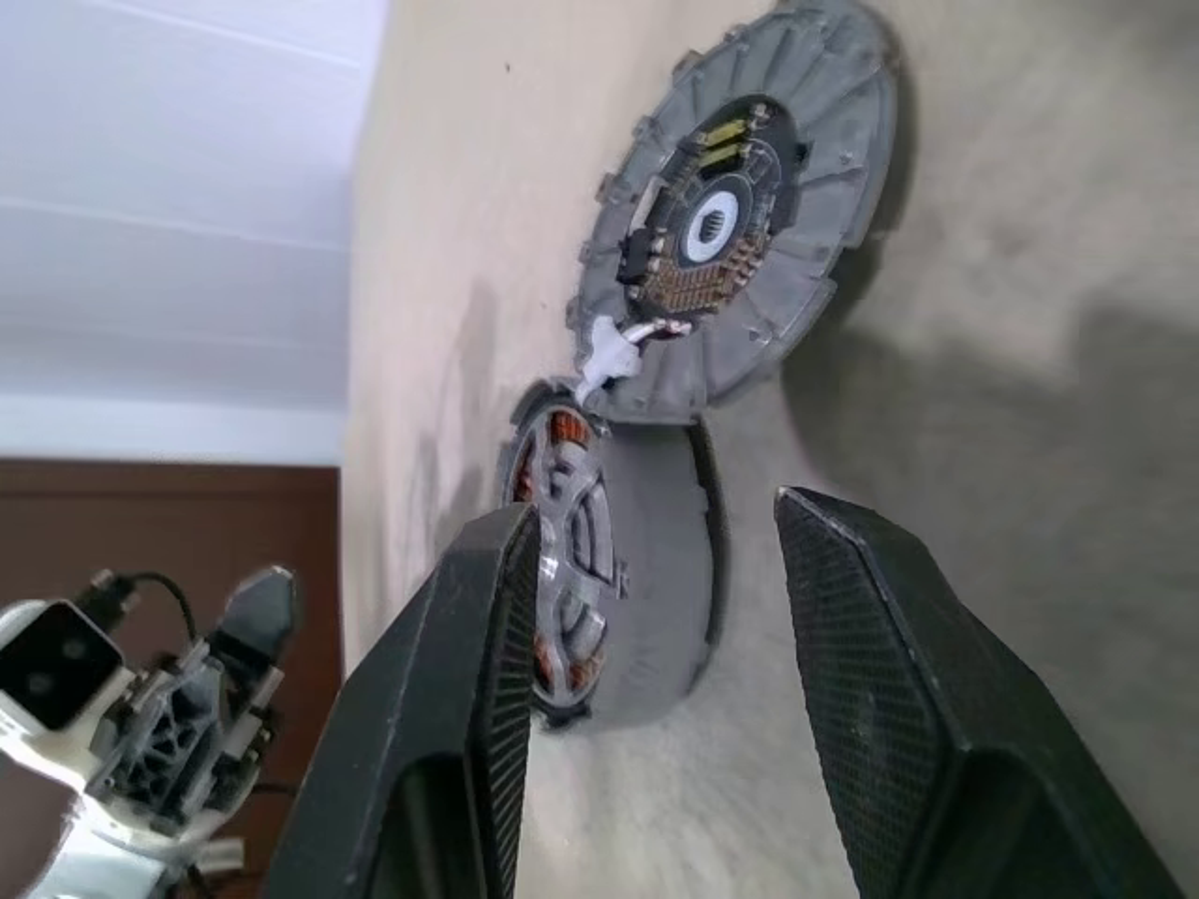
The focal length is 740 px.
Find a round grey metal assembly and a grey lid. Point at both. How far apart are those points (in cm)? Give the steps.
Round grey metal assembly: pixel (622, 495), depth ≈ 14.9 cm
Grey lid: pixel (814, 57), depth ≈ 11.7 cm
Gap in the image plane ≈ 7.8 cm
Depth gap = 14.9 − 11.7 = 3.2 cm
Total distance = √(gap in the image plane² + depth gap²) = √(7.8² + 3.2²) = 8.4 cm
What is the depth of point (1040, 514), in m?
0.088
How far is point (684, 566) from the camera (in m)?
0.144
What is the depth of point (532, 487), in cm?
19.5
